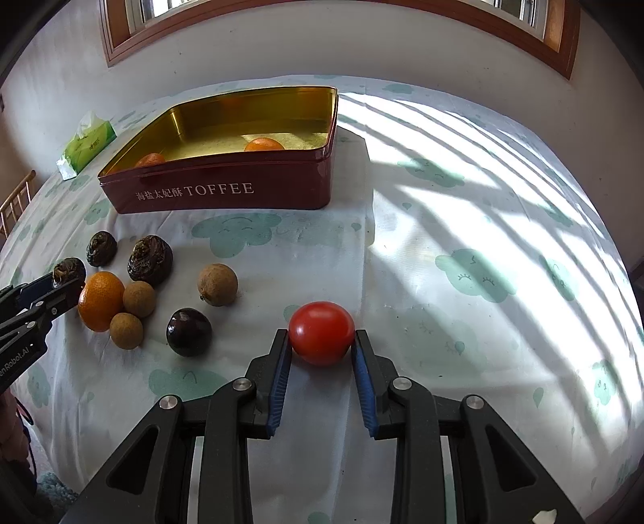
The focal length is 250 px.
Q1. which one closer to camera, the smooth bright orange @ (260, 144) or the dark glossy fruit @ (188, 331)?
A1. The dark glossy fruit.

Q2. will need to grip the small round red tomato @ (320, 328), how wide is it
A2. 2.9 cm.

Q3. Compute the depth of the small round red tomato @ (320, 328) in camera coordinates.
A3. 10.5 cm.

